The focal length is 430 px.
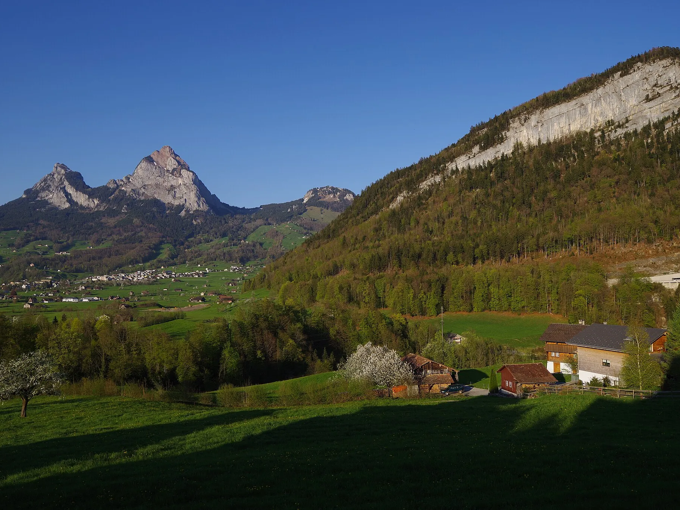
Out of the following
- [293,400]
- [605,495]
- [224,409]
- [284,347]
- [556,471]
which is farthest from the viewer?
[284,347]

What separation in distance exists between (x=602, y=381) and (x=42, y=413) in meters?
51.6

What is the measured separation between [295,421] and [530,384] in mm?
33581

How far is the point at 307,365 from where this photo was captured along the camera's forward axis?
71.3 m

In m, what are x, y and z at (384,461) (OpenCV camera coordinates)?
(1.50, 7.03, 14.64)

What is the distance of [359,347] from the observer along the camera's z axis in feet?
198

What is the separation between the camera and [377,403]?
3536 cm

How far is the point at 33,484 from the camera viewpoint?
1339 centimetres

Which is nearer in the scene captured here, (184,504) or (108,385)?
(184,504)

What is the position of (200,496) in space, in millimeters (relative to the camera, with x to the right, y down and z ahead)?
(-3717, 6449, 11612)

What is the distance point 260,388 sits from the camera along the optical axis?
4605 cm

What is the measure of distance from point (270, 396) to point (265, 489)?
1395 inches

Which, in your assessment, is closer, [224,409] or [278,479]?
[278,479]

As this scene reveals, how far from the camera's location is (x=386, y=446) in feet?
58.5

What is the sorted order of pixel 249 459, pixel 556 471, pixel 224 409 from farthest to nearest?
1. pixel 224 409
2. pixel 249 459
3. pixel 556 471

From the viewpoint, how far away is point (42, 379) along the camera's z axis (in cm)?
2817

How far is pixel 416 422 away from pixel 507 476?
42.2 ft

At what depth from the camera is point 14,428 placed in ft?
80.1

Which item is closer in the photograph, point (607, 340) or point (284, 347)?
point (607, 340)

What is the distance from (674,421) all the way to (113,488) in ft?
83.5

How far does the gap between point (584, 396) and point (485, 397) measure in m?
14.6

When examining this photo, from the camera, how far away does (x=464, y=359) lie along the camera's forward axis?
2751 inches

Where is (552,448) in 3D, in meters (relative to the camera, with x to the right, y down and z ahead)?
(7.74, 7.08, 15.58)
